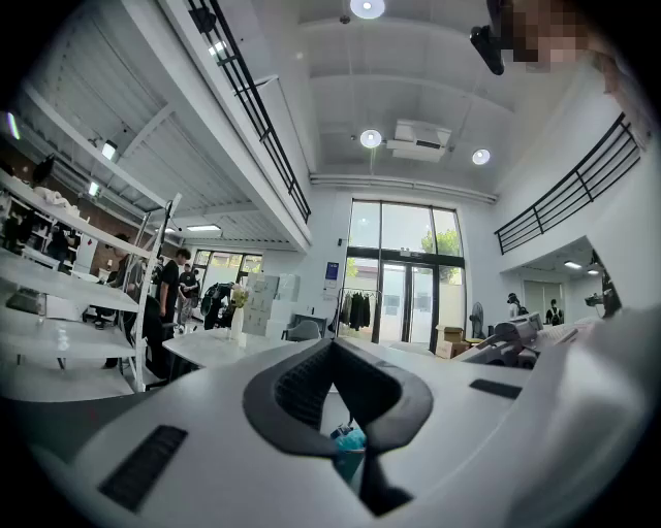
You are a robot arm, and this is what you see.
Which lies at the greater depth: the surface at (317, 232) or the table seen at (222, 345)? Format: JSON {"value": "surface at (317, 232)"}
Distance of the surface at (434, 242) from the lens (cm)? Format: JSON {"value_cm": 413.7}
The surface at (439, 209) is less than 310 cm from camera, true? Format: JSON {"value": false}
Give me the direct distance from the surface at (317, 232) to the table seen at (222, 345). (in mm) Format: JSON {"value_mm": 3958}
